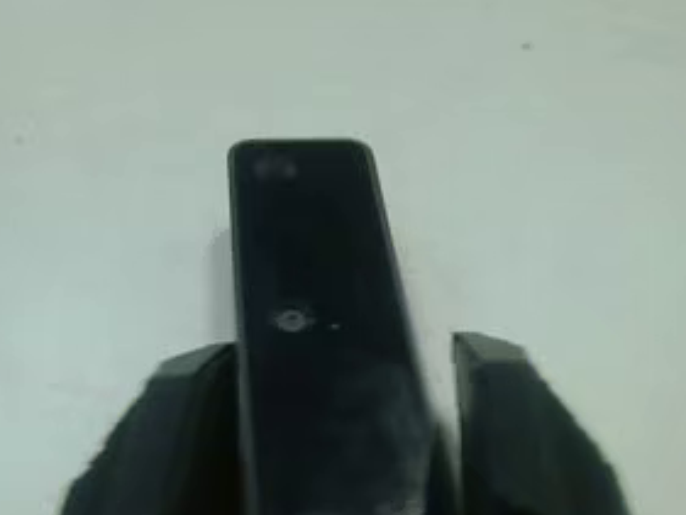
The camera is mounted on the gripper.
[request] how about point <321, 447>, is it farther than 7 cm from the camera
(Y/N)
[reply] Y.
